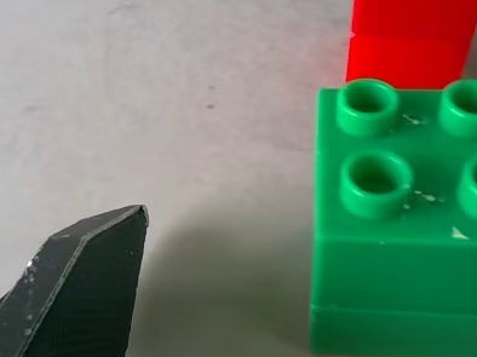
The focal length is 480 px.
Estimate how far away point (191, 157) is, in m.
0.12
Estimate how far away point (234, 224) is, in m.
0.11
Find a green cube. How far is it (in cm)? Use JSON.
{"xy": [436, 225], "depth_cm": 6.4}
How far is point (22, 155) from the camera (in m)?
0.12
